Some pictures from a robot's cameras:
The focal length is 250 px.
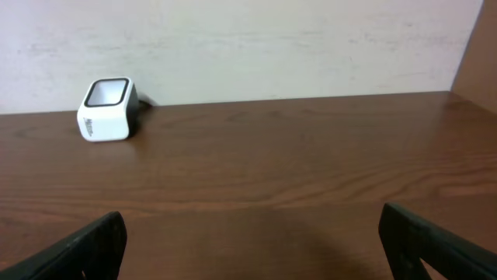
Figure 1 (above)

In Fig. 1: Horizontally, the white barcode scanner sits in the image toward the left.
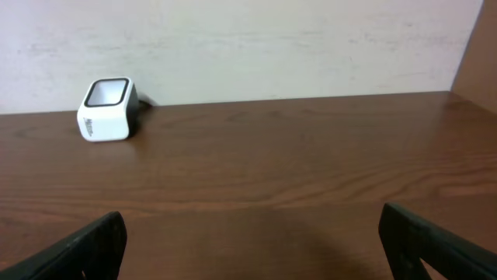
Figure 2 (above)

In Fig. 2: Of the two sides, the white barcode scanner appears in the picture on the left.
